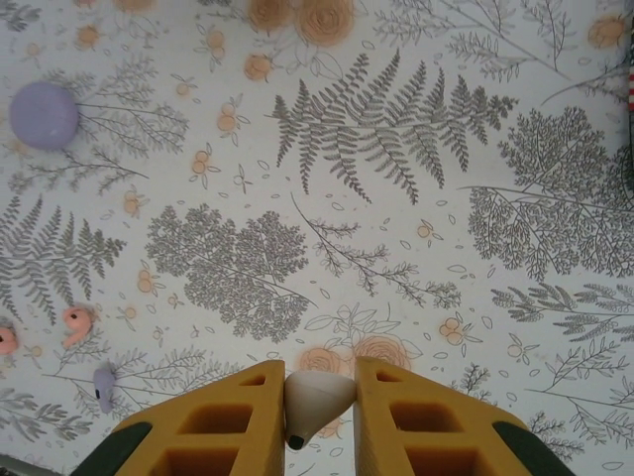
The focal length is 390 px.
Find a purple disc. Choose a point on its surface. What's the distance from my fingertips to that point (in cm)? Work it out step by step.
Where the fingertips would meet: pixel (320, 379), depth ≈ 9.4 cm
Purple disc: pixel (45, 115), depth ≈ 27.9 cm
Ahead = object depth - fingertip depth = 27.9 - 9.4 = 18.5 cm
Right of the fingertips ≈ -19.8 cm
Down from the fingertips ≈ -12.2 cm
Distance = sqrt(ahead^2 + right^2 + down^2) = sqrt(18.5^2 + (-19.8)^2 + (-12.2)^2) = 29.7 cm
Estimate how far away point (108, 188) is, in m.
0.293
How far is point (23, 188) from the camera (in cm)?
30.6
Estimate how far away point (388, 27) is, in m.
0.257
